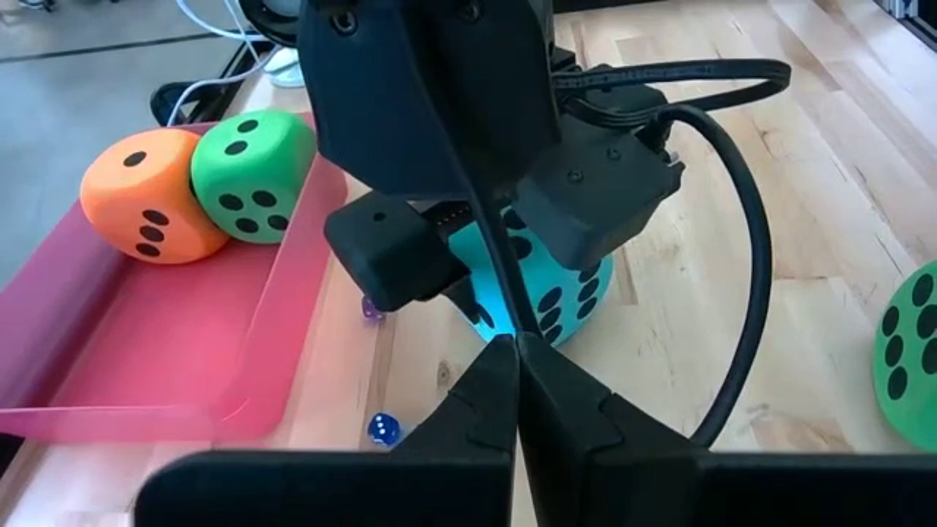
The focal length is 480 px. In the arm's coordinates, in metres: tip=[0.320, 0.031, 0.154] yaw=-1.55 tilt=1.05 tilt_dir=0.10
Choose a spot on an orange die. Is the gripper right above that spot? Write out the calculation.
Orange die: at (141, 207)
Spot straight below the gripper: (540, 517)
Error right in the image ≈ -0.264 m
Error up in the image ≈ 0.194 m
Image right, in the arm's axes = (cos(yaw), sin(yaw)) = (cos(-1.55), sin(-1.55)) = (0.021, -1.000)
Image up, in the arm's axes = (-sin(yaw), cos(yaw)) = (1.000, 0.021)
Move = error right × image right + error up × image up = -0.264 × (0.021, -1.000) + 0.194 × (1.000, 0.021) = (0.188, 0.268) m
Target = tip + move = (0.320, 0.031) + (0.188, 0.268) = (0.508, 0.299) m
Length of the move = √(0.188² + 0.268²) = 0.327 m
Lined up (within 0.02 m)? 0.327 ≥ 0.02, so no
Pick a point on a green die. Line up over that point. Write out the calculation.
Green die: at (255, 152)
Spot straight below the gripper: (540, 517)
Error right in the image ≈ -0.179 m
Error up in the image ≈ 0.224 m
Image right, in the arm's axes = (cos(yaw), sin(yaw)) = (cos(-1.55), sin(-1.55)) = (0.021, -1.000)
Image up, in the arm's axes = (-sin(yaw), cos(yaw)) = (1.000, 0.021)
Move = error right × image right + error up × image up = -0.179 × (0.021, -1.000) + 0.224 × (1.000, 0.021) = (0.220, 0.184) m
Target = tip + move = (0.320, 0.031) + (0.220, 0.184) = (0.540, 0.215) m
Length of the move = √(0.220² + 0.184²) = 0.287 m
Lined up to begin with (within 0.02 m)? 0.287 ≥ 0.02, so no
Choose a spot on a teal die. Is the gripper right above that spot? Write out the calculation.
Teal die: at (564, 292)
Spot straight below the gripper: (540, 517)
Error right in the image ≈ 0.023 m
Error up in the image ≈ 0.092 m
Image right, in the arm's axes = (cos(yaw), sin(yaw)) = (cos(-1.55), sin(-1.55)) = (0.021, -1.000)
Image up, in the arm's axes = (-sin(yaw), cos(yaw)) = (1.000, 0.021)
Move = error right × image right + error up × image up = 0.023 × (0.021, -1.000) + 0.092 × (1.000, 0.021) = (0.092, -0.021) m
Target = tip + move = (0.320, 0.031) + (0.092, -0.021) = (0.412, 0.010) m
Length of the move = √(0.092² + (-0.021)²) = 0.094 m
Lined up (within 0.02 m)? 0.094 ≥ 0.02, so no
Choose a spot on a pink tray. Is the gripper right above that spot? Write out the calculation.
Pink tray: at (151, 352)
Spot straight below the gripper: (540, 517)
Error right in the image ≈ -0.268 m
Error up in the image ≈ 0.115 m
Image right, in the arm's axes = (cos(yaw), sin(yaw)) = (cos(-1.55), sin(-1.55)) = (0.021, -1.000)
Image up, in the arm's axes = (-sin(yaw), cos(yaw)) = (1.000, 0.021)
Move = error right × image right + error up × image up = -0.268 × (0.021, -1.000) + 0.115 × (1.000, 0.021) = (0.109, 0.270) m
Target = tip + move = (0.320, 0.031) + (0.109, 0.270) = (0.429, 0.301) m
Length of the move = √(0.109² + 0.270²) = 0.291 m
Lined up (within 0.02 m)? 0.291 ≥ 0.02, so no
